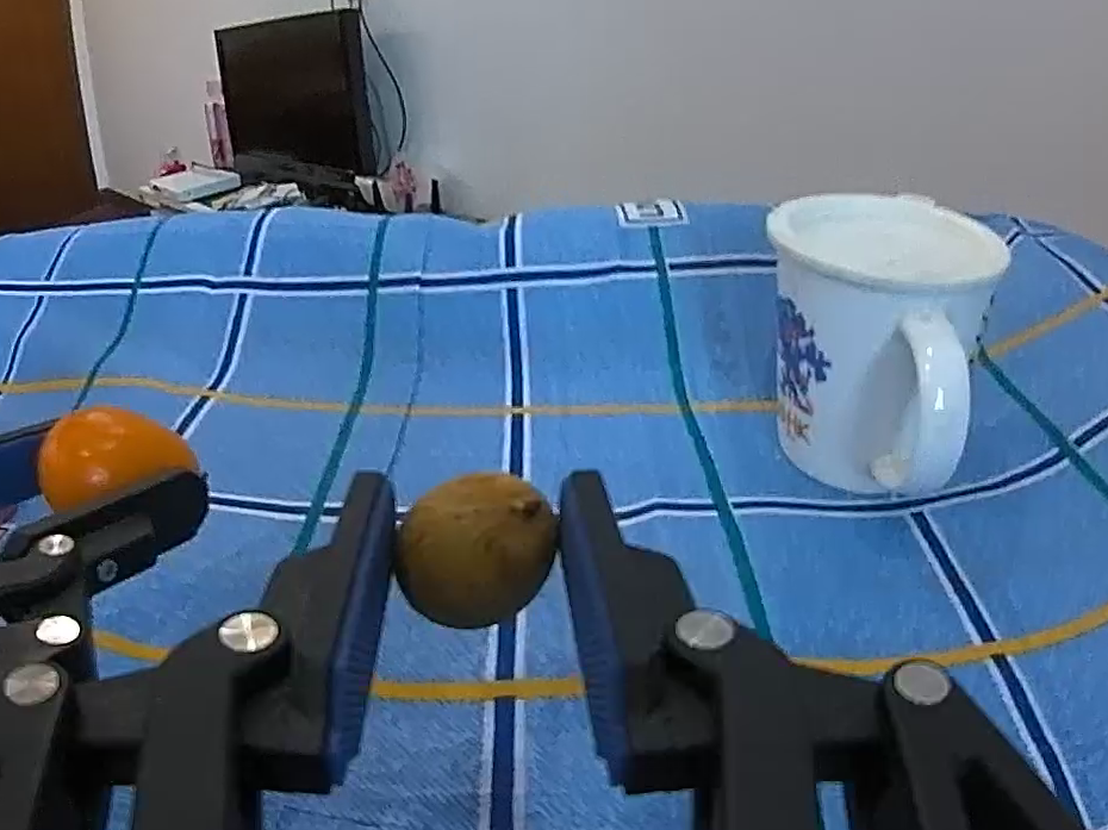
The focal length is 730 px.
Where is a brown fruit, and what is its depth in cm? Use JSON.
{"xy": [478, 547], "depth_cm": 11.3}
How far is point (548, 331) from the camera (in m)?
0.360
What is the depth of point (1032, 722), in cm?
13.6
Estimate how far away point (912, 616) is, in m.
0.187
